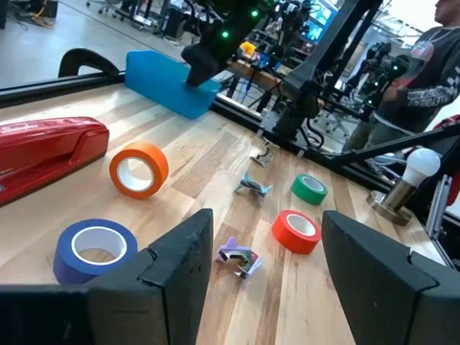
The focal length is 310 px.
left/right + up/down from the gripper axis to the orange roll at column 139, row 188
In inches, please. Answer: 5.1 to the left, 3.2 down
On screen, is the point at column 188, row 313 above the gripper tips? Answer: no
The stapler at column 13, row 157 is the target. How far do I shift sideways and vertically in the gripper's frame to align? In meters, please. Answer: 0.210 to the left, 0.022 down
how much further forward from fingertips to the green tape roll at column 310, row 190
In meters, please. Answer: 0.405
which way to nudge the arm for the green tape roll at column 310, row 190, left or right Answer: right
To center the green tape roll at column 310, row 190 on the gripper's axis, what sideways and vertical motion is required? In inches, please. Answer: 4.3 to the right, 6.1 down
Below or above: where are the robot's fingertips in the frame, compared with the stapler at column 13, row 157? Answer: below
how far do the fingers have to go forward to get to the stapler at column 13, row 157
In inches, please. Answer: 6.3
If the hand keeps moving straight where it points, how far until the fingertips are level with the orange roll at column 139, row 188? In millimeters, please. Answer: 238
